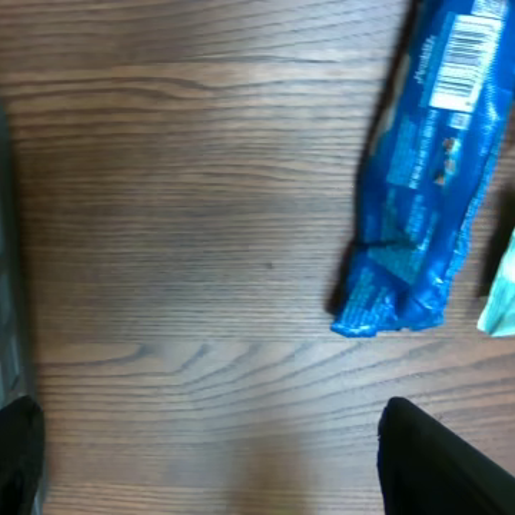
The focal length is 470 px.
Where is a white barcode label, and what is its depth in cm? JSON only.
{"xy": [475, 35], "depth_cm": 18.8}
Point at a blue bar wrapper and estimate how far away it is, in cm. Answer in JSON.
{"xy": [434, 145], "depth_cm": 20.5}
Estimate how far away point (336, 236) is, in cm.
25.7
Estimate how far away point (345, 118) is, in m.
0.233
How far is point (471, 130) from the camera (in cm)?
19.6
